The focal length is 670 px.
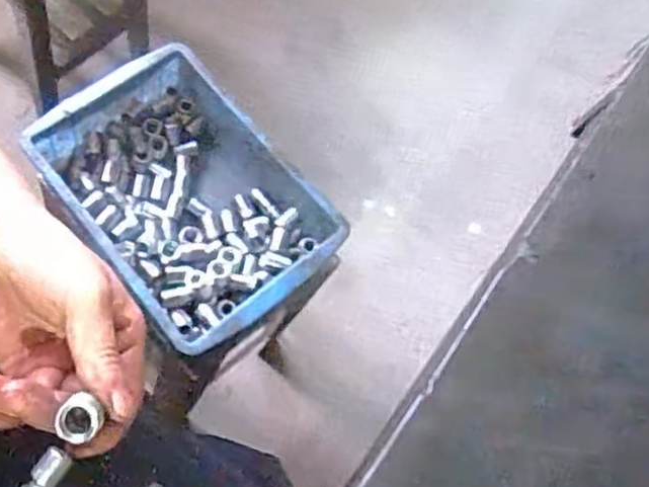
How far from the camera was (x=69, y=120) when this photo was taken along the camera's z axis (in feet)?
1.873

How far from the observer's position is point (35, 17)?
78.1 cm

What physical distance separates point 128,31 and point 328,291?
0.500 m

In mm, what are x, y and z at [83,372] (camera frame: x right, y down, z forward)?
(-106, 57, 287)

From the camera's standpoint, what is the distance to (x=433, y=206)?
1.147 m

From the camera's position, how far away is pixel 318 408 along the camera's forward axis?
0.963 m

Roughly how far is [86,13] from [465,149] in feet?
2.158

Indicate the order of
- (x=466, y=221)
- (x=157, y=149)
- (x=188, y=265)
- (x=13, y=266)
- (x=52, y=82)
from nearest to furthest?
(x=13, y=266), (x=188, y=265), (x=157, y=149), (x=52, y=82), (x=466, y=221)

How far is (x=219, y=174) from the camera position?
25.21 inches

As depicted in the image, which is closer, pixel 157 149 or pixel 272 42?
pixel 157 149

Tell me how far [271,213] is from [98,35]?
21.69 inches

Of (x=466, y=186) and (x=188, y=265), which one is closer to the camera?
(x=188, y=265)

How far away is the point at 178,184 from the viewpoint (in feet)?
1.997

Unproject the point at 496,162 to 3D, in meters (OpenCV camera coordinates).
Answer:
(0.275, -0.137, 1.186)

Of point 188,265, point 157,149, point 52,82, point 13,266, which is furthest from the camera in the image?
point 52,82

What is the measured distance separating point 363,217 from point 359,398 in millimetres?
294

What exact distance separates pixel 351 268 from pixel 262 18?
1.721 feet

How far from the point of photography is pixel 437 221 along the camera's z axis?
1.138 m

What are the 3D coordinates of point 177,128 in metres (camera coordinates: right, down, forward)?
(-0.141, -0.112, 0.630)

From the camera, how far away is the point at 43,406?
27.4cm

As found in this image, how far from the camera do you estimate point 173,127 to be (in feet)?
2.059

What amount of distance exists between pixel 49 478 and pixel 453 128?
3.406 ft
